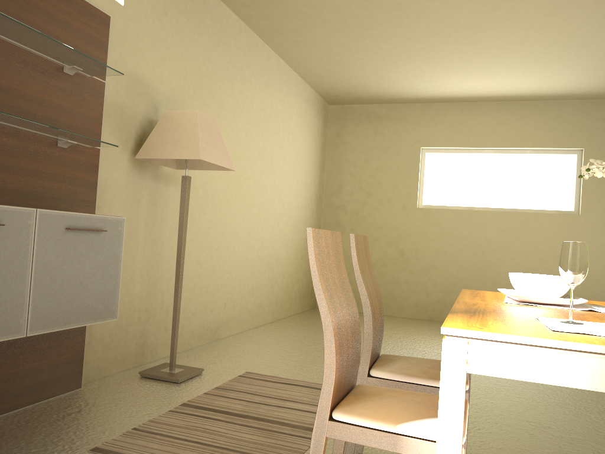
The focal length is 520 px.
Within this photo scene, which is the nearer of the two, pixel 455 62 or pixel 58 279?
pixel 58 279

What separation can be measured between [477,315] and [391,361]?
786mm

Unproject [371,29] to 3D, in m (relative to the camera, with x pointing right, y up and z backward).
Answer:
(0.65, 1.86, -4.92)

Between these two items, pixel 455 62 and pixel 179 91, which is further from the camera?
pixel 455 62

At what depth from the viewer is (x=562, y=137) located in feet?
22.0

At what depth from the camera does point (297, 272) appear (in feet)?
22.4

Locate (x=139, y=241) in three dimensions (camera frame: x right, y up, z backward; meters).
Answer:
(-1.14, -0.10, -3.65)

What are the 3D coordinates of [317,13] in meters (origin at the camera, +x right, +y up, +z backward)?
(0.13, 1.90, -4.65)

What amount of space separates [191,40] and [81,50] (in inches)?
50.7

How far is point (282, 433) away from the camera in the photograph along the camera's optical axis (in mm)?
2626

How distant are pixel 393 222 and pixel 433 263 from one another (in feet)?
2.60

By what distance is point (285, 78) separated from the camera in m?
6.03

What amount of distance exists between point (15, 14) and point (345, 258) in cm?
560

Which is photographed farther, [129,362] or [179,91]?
[179,91]

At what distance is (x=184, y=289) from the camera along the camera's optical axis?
4240mm

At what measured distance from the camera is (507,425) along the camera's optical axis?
118 inches

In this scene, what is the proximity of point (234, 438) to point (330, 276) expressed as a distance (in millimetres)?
1233

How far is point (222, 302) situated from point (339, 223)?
311 cm

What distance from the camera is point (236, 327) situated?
17.0 ft

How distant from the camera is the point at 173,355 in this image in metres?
3.55

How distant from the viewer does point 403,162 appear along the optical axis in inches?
289

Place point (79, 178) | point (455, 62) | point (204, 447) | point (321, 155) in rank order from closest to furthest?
point (204, 447), point (79, 178), point (455, 62), point (321, 155)

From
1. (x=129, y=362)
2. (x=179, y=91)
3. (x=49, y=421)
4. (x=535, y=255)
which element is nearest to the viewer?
(x=49, y=421)
